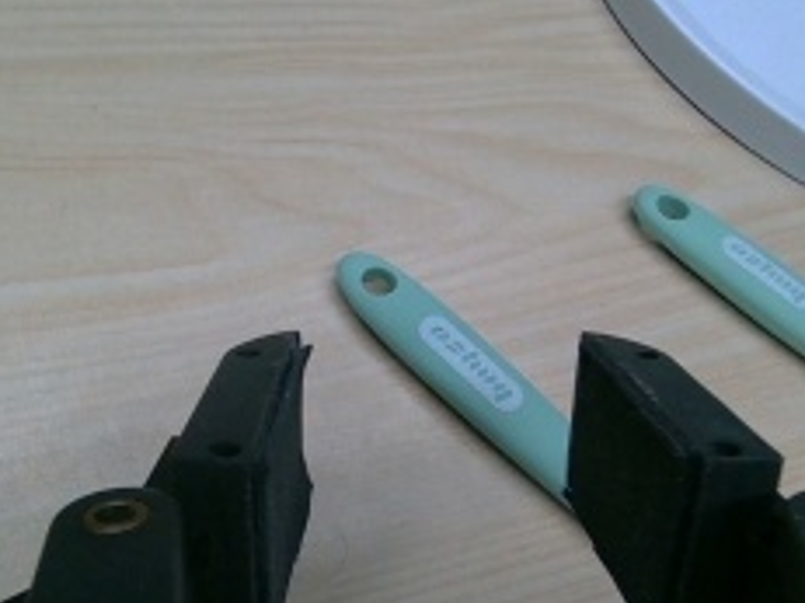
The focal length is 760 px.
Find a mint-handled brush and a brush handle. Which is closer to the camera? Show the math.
Mint-handled brush: at (740, 270), depth ~ 17.2 cm
Brush handle: at (430, 336), depth ~ 14.6 cm
Compare the depths: 14.6 < 17.2
Closer: brush handle
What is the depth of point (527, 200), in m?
0.18
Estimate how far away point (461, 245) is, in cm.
16.8
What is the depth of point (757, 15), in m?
0.22
